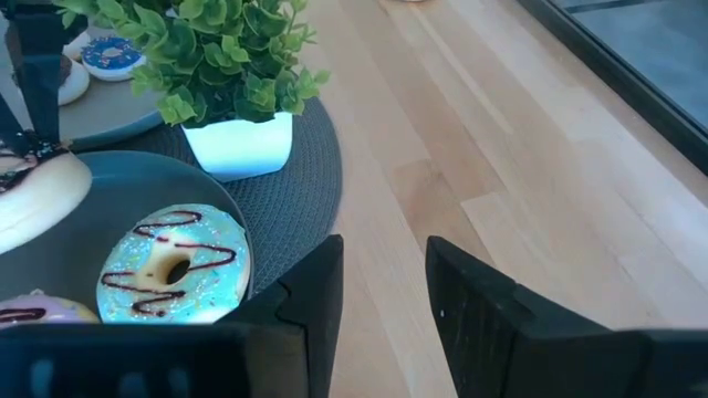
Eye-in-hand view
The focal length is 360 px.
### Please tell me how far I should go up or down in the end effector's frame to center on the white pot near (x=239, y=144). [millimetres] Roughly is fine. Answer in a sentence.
Move 7 millimeters up.

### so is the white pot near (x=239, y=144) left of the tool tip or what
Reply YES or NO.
YES

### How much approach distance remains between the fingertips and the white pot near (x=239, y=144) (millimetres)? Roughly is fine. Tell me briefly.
Roughly 133 millimeters ahead of the tips.

